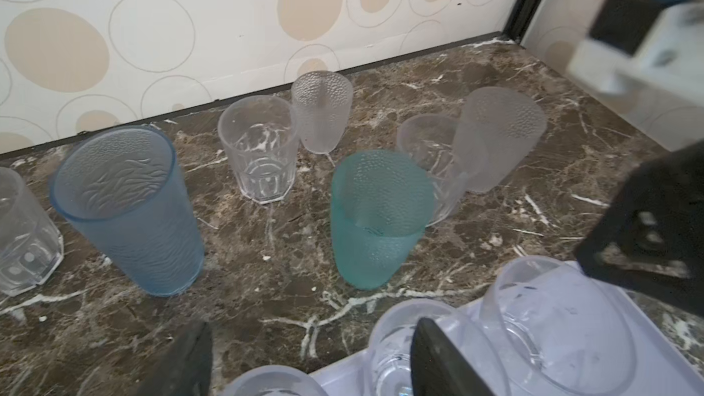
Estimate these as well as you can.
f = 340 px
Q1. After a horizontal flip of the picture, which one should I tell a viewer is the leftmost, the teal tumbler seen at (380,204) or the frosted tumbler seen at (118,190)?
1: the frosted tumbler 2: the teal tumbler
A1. 2

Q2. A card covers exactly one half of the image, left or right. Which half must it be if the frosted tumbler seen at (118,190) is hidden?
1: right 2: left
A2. 2

